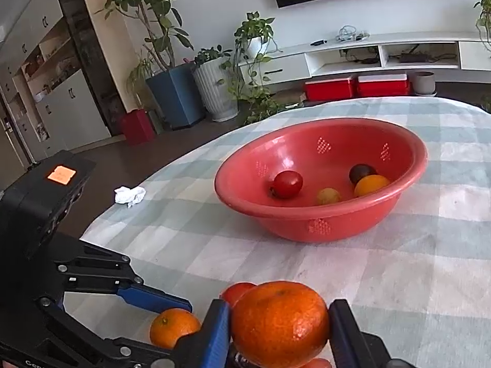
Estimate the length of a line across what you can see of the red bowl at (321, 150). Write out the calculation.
Real span ~ 17.2 cm
Opposite edges: (219, 198), (426, 163)
Apparent span = sqrt((426 - 219)**2 + (198 - 163)**2) = 210 px
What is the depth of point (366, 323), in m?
0.200
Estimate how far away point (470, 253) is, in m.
0.216
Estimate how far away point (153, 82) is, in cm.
238.8
